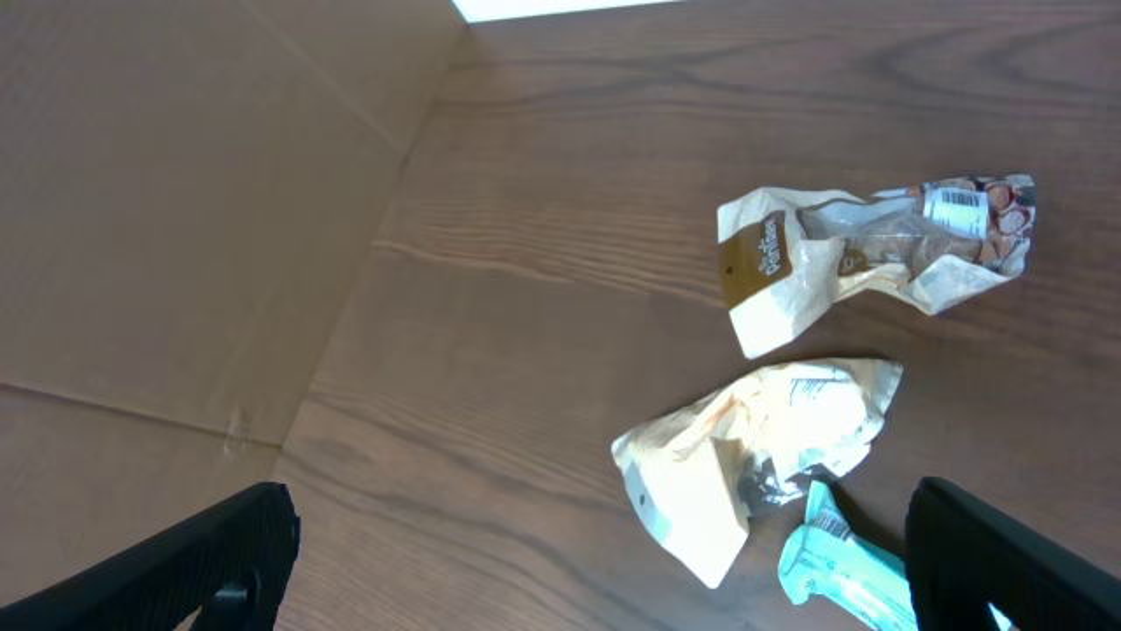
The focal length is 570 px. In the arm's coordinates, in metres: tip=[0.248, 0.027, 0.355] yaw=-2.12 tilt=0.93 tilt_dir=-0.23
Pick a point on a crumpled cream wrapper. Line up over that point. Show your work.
Crumpled cream wrapper: pixel (761, 446)
Spot straight below the gripper: (762, 551)
Error right in the picture ≈ 0.010 m
Error up in the picture ≈ 0.070 m
Picture right, in the arm's axes = (cos(yaw), sin(yaw)) = (cos(-2.12), sin(-2.12)) = (-0.522, -0.853)
Picture up, in the arm's axes = (-sin(yaw), cos(yaw)) = (0.853, -0.522)
Move = error right × picture right + error up × picture up = 0.010 × (-0.522, -0.853) + 0.070 × (0.853, -0.522) = (0.054, -0.045) m
Target = tip + move = (0.248, 0.027) + (0.054, -0.045) = (0.302, -0.018) m
Distance to move = √(0.054² + (-0.045)²) = 0.070 m
Lined up before the move (within 0.02 m)? 0.070 ≥ 0.02, so no
